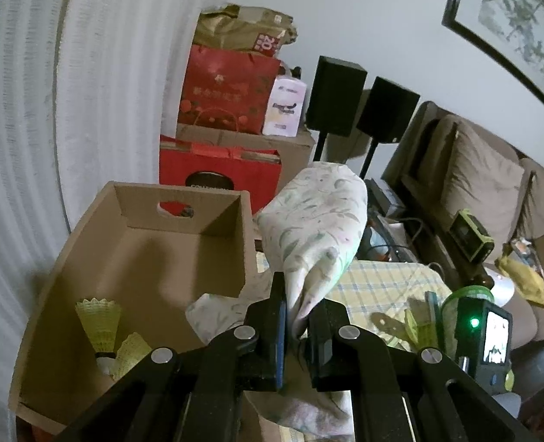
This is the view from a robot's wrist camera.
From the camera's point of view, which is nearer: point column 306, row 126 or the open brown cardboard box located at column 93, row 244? the open brown cardboard box located at column 93, row 244
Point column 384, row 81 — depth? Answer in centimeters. It's roughly 79.8 cm from the lens.
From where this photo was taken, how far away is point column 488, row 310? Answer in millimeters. Roughly 166 mm from the viewpoint.
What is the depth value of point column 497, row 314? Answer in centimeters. Estimated at 17.0 cm.
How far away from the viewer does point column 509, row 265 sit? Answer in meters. Approximately 0.832 m.
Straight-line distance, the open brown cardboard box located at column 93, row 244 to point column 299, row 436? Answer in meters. Straight line: 0.350 m.
